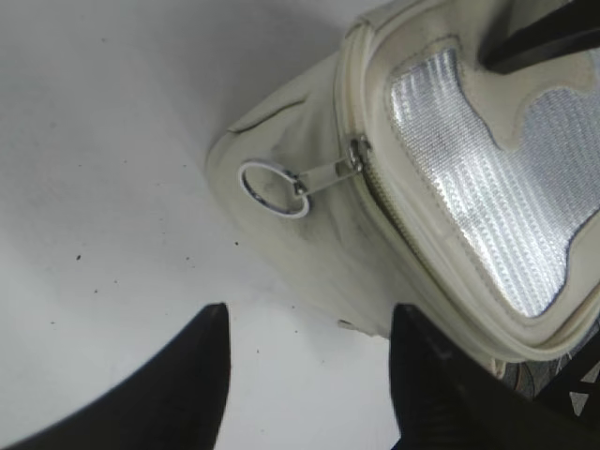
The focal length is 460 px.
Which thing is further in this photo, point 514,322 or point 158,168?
point 158,168

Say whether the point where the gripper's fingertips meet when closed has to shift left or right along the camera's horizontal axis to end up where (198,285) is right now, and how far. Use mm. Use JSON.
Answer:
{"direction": "left", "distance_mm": 60}

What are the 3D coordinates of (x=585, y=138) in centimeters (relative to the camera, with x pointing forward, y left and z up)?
(20.2, -12.4, 3.1)

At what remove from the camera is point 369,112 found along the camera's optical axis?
14.4 centimetres

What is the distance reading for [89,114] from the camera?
0.791 ft

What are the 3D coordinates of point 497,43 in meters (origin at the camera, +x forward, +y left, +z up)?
(0.182, -0.077, 0.065)

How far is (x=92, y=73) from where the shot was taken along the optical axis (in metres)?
0.244

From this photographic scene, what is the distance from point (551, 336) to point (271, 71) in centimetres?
21.2

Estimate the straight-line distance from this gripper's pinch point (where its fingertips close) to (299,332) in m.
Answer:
0.172

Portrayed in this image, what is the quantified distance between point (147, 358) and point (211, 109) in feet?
0.470

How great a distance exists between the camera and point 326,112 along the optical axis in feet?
0.501

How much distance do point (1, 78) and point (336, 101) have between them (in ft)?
0.578

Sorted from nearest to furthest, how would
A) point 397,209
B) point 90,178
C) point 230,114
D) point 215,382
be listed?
point 215,382
point 397,209
point 90,178
point 230,114

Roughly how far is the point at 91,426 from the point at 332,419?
251 mm

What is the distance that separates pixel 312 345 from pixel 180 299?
0.089m

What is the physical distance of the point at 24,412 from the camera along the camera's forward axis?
217 millimetres

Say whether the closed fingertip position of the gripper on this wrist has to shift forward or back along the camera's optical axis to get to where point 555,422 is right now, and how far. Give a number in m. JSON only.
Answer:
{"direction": "back", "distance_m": 0.052}

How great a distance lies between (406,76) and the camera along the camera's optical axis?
15.7 centimetres

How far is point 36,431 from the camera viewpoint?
21.8cm

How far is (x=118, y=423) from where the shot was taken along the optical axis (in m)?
0.069

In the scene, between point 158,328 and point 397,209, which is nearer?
point 397,209

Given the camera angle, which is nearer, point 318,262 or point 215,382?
point 215,382

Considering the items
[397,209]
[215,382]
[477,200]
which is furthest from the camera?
[477,200]

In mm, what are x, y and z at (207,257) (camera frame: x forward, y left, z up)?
(263, 53, -27)

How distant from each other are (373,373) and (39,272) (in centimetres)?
21.0

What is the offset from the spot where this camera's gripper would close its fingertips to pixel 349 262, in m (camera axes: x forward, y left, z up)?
(0.056, -0.017, 0.011)

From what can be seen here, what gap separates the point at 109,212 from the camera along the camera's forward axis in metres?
0.241
